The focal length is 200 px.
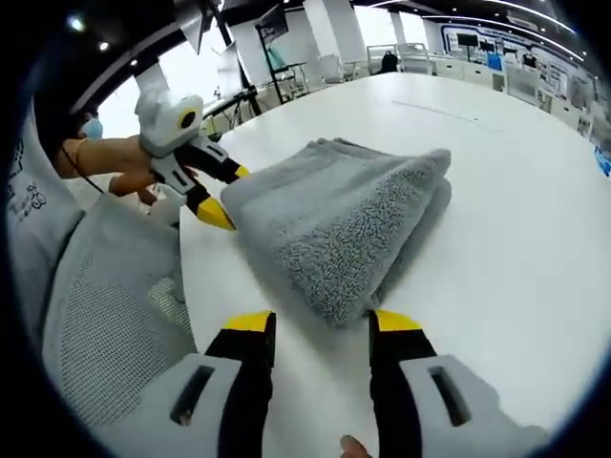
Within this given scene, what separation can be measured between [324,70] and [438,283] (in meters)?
3.829

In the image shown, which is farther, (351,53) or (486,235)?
(351,53)

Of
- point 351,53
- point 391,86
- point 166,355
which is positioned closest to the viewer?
point 166,355

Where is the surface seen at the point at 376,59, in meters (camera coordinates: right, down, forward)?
(0.898, -2.415, 2.151)

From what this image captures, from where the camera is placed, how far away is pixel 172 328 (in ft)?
0.504

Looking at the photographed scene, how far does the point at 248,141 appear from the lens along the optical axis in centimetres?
48.6

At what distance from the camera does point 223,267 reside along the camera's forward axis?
0.205m

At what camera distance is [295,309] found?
0.153m

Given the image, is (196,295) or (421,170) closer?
(421,170)

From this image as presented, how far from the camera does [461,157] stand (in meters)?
0.221

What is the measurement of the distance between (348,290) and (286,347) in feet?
0.240

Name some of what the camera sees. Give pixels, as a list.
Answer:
- grey mesh chair (115, 295)

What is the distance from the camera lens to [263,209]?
0.171 metres

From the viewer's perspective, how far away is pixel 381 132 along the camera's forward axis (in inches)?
12.65

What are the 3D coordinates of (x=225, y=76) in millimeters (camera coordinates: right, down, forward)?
(-431, -700, 706)

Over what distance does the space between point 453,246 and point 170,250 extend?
361mm

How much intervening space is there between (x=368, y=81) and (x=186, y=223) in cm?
90.6

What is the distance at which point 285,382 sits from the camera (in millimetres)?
112
